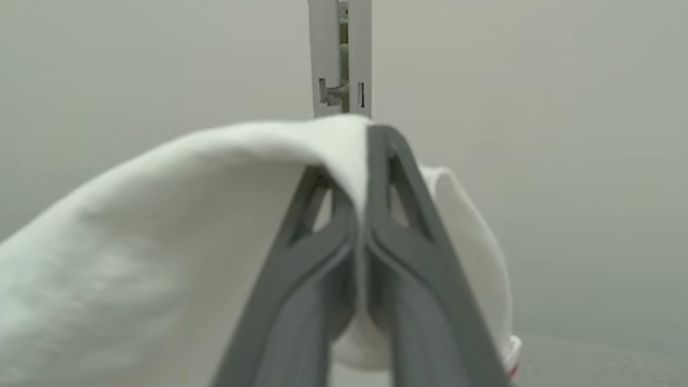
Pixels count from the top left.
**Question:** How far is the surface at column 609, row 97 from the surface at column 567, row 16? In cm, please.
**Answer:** roughly 11.1 cm

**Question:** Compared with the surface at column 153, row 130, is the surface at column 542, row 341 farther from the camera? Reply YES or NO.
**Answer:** NO

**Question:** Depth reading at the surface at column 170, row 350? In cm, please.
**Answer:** roughly 12.5 cm

